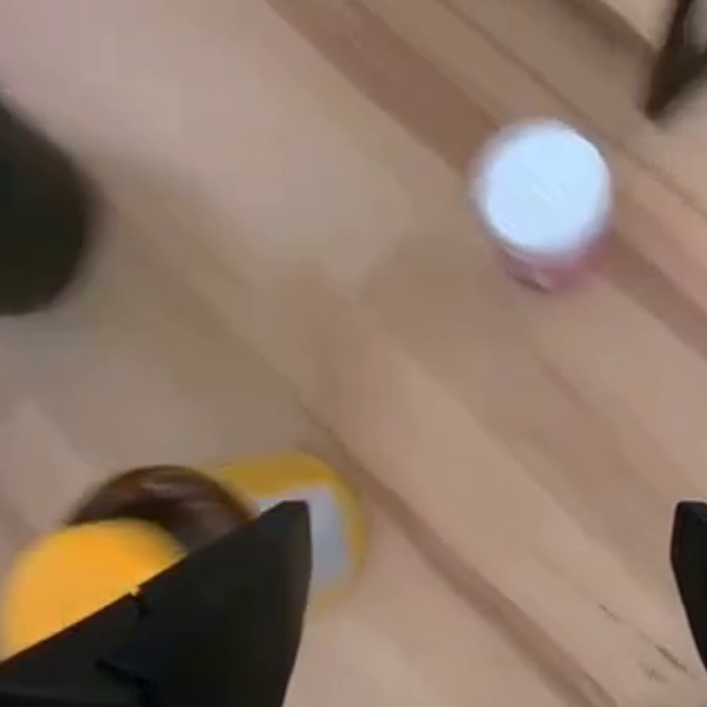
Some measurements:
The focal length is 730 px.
Which way along the image's horizontal axis does the white bottle cap @ (539, 176) need to go to meet the yellow cap @ (90, 563)? Pick left or right.
A) left
B) right
=> A
To head to the yellow cap @ (90, 563), should the white bottle cap @ (539, 176) move down or up in the image?
A) down
B) up
=> A
if the fingers only open to 2.8 cm, is the white bottle cap @ (539, 176) too wide for them?
A) Yes
B) No
=> A
